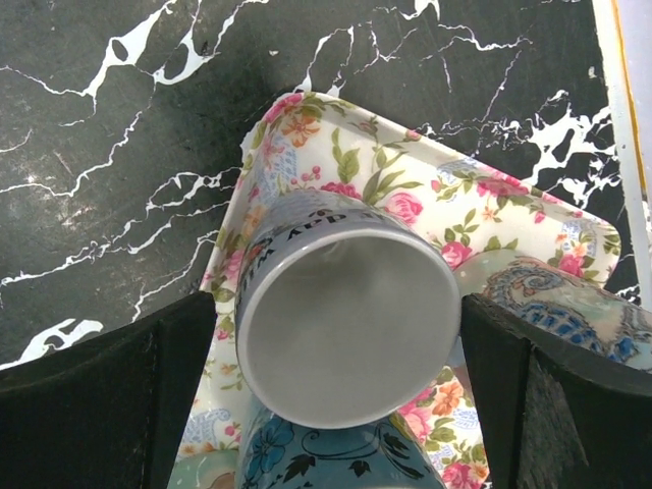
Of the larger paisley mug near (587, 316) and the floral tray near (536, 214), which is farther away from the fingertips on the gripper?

The floral tray

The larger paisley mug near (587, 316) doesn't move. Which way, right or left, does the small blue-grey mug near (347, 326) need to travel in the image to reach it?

Right

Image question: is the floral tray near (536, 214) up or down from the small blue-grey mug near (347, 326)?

Up

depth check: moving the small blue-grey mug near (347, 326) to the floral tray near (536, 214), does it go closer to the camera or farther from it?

Farther

